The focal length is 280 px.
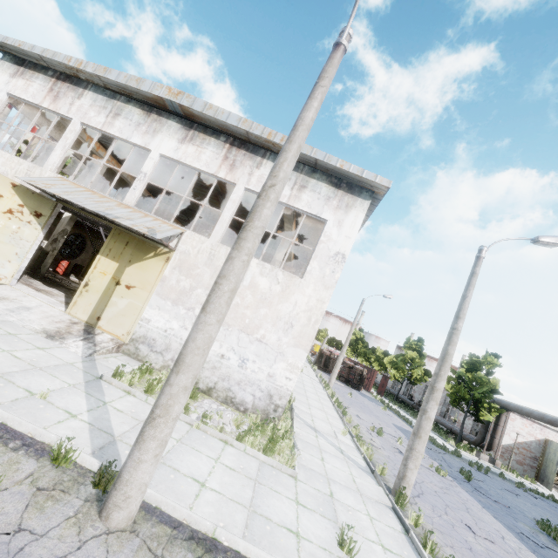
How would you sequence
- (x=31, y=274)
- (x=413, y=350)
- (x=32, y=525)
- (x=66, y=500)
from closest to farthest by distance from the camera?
(x=32, y=525)
(x=66, y=500)
(x=31, y=274)
(x=413, y=350)

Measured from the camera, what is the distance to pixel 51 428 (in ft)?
16.8

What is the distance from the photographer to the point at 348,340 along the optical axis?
2597cm

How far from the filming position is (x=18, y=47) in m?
12.6

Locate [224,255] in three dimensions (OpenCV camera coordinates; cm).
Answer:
(-218, -96, 1115)

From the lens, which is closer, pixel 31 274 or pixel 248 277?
pixel 248 277

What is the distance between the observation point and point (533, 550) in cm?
945

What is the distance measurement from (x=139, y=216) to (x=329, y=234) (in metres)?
7.50

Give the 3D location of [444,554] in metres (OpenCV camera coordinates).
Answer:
(4.01, 6.70, 6.77)

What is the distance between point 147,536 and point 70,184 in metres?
12.6

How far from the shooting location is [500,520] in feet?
35.8

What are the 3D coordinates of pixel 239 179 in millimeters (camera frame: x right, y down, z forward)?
(-1665, -4190, 11711)

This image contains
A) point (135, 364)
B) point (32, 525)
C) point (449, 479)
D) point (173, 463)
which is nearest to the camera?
point (32, 525)

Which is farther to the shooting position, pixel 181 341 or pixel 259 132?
pixel 259 132

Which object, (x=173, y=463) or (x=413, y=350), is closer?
(x=173, y=463)

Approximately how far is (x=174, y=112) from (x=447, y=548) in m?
17.8

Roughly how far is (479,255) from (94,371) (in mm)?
13231

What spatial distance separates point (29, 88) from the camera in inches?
509

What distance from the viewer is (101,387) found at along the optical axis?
291 inches

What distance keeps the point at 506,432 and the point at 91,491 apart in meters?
34.4

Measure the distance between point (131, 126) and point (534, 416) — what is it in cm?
3141

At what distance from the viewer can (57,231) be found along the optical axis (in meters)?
16.2

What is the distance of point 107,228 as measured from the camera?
14180 millimetres
